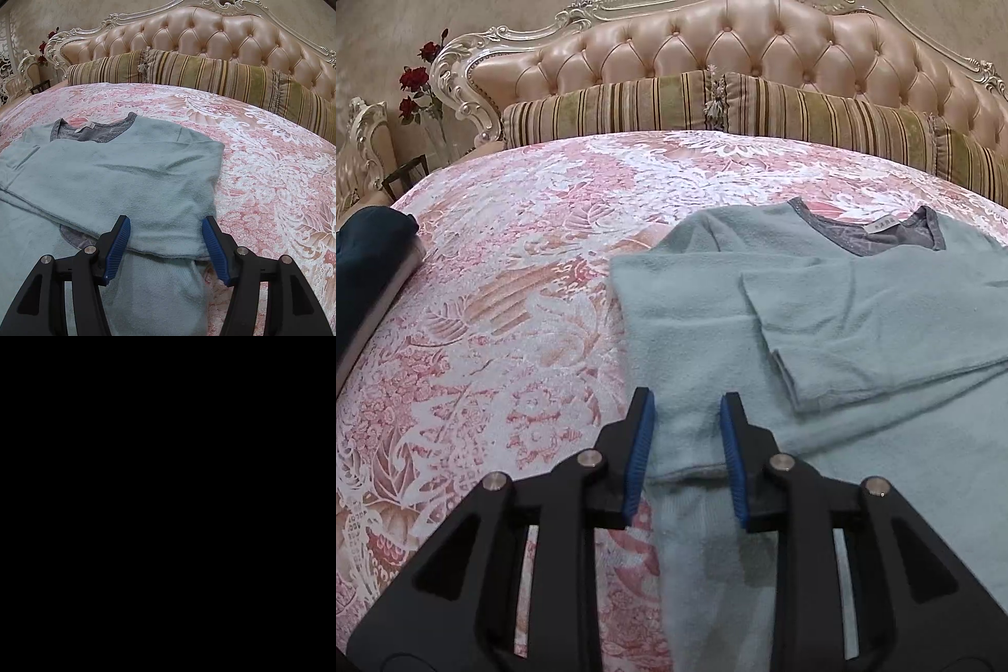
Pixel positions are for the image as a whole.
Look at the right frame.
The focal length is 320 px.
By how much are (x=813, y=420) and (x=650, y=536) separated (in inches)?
3.10

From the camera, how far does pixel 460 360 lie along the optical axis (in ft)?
0.520

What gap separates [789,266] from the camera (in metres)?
0.173

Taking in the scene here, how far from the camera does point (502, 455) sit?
0.406 ft

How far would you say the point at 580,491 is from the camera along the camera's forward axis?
0.224ft

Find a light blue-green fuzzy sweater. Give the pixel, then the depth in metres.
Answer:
(864, 320), 0.143 metres

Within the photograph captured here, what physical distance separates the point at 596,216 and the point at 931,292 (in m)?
0.251

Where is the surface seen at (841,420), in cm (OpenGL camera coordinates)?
(7.0, -3.6, -11.6)

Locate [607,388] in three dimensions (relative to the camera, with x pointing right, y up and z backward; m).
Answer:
(-0.030, -0.024, -0.144)

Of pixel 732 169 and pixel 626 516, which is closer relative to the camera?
pixel 626 516

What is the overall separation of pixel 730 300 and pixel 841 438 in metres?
0.085

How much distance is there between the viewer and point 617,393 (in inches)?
5.59

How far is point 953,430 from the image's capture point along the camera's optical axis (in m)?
0.105

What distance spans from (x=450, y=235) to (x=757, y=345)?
30.5cm

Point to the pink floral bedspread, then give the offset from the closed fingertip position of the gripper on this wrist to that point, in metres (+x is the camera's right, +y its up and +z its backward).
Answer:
[502,309], offset (-0.113, 0.045, -0.049)

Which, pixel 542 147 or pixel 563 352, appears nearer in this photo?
pixel 563 352

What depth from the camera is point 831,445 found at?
11.2cm

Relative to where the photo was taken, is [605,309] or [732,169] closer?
[605,309]

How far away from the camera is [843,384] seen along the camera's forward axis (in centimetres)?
12.2
